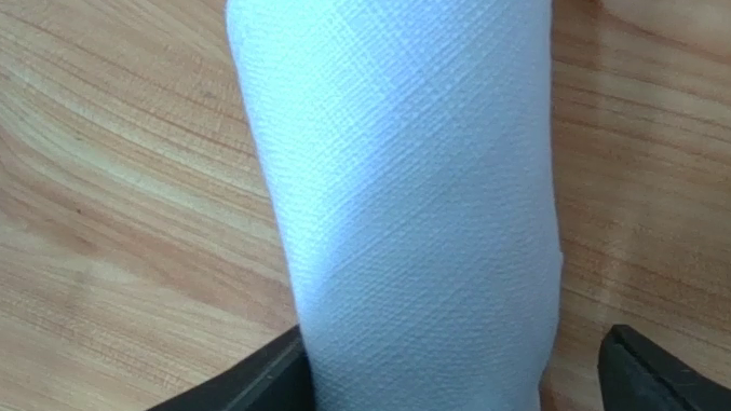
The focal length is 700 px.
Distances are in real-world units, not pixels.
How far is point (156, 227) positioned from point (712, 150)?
0.132m

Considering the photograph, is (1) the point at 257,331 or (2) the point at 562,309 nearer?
(2) the point at 562,309

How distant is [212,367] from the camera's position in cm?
18.7

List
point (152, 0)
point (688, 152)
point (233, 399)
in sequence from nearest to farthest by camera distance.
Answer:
point (233, 399), point (688, 152), point (152, 0)

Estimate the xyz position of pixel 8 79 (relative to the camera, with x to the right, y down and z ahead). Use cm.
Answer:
(-8.7, -3.1, 19.0)

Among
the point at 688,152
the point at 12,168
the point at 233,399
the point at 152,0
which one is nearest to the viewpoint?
the point at 233,399

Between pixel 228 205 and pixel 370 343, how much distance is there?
0.070m

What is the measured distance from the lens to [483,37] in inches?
4.17

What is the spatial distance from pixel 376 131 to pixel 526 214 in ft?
0.094

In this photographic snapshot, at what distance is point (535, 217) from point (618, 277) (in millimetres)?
37

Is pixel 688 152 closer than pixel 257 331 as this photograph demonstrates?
Yes

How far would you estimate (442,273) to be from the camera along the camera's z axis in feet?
0.368

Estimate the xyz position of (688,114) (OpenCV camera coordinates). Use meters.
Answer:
(0.063, -0.018, 0.129)

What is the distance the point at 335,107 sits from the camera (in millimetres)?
109

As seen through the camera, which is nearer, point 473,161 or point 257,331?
point 473,161

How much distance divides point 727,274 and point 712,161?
24mm

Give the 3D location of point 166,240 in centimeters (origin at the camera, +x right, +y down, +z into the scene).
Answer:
(-4.8, 0.9, 18.2)

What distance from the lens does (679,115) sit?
12.9cm

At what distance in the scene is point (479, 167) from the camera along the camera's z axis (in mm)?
109

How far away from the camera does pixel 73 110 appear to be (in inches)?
7.25

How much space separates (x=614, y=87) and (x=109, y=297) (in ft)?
0.455

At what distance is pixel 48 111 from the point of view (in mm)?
187

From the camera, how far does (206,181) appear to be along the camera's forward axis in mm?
174
